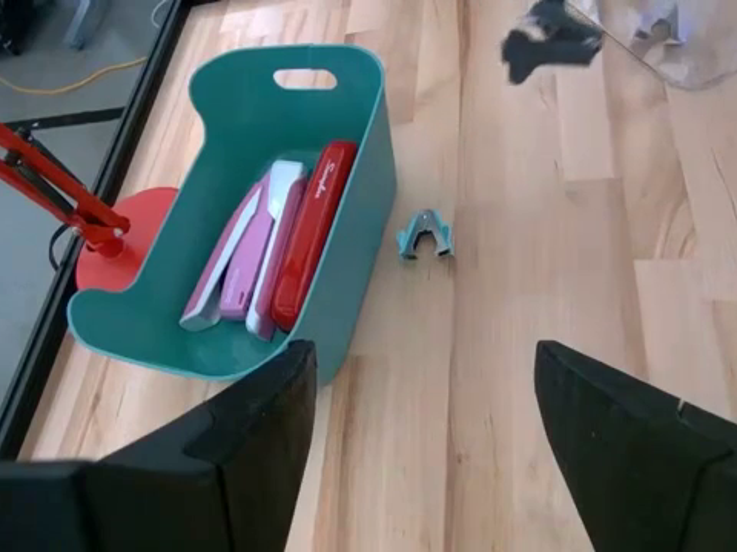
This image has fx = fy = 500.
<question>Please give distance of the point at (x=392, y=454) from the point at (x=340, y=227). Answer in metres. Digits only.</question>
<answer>0.168</answer>
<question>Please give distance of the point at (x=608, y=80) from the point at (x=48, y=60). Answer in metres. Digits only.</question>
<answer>2.846</answer>
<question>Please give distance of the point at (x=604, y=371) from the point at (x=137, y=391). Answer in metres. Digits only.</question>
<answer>0.444</answer>
